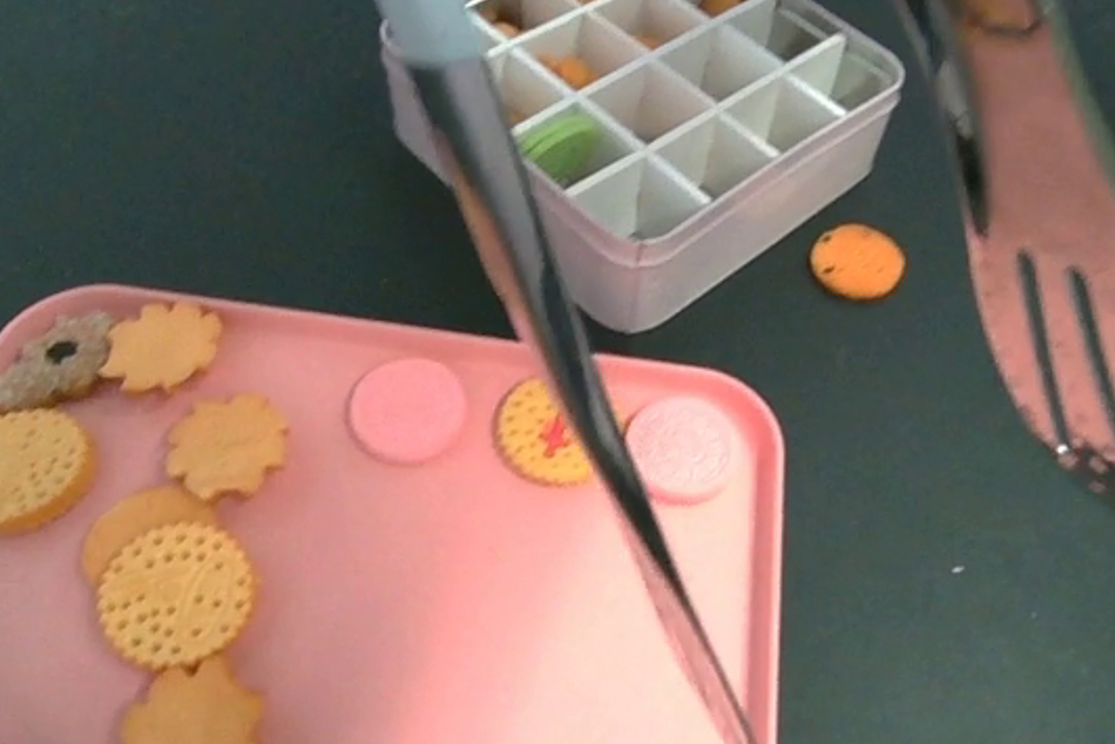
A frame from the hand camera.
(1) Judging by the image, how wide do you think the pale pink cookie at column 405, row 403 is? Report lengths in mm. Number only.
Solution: 44
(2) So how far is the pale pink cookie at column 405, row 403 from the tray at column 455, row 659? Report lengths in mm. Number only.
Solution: 99
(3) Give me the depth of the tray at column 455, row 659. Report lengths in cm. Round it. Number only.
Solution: 30
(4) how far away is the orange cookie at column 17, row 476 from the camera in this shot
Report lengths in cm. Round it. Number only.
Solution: 31
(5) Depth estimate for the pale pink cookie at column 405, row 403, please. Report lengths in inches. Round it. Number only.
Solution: 14
